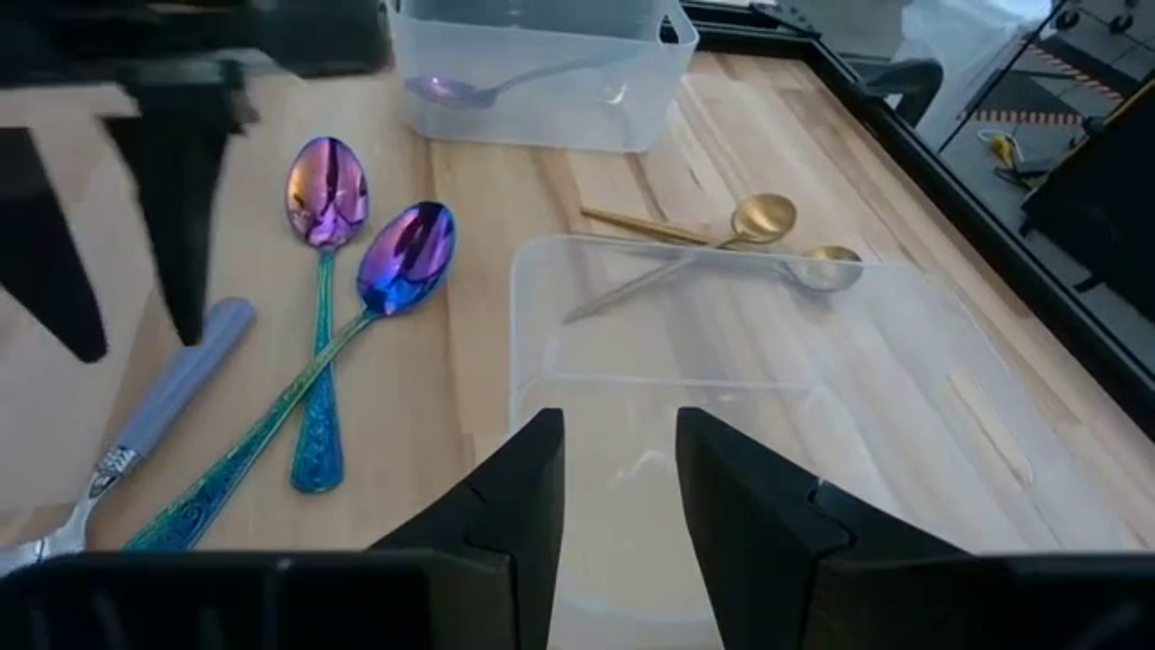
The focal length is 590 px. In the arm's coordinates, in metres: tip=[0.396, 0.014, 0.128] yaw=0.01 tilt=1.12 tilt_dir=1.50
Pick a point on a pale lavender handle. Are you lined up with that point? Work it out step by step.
Pale lavender handle: at (183, 387)
Where the gripper would land if lowered straight down: (535, 639)
Error right in the picture ≈ -0.152 m
Error up in the picture ≈ 0.084 m
Picture right, in the arm's axes = (cos(yaw), sin(yaw)) = (cos(0.01), sin(0.01)) = (1.000, 0.010)
Picture up, in the arm's axes = (-sin(yaw), cos(yaw)) = (-0.010, 1.000)
Move = error right × picture right + error up × picture up = -0.152 × (1.000, 0.010) + 0.084 × (-0.010, 1.000) = (-0.153, 0.082) m
Goal = tip + move = (0.396, 0.014) + (-0.153, 0.082) = (0.243, 0.096) m
Length of the move = √((-0.153)² + 0.082²) = 0.174 m
Lined up (within 0.02 m)? 0.174 ≥ 0.02, so no
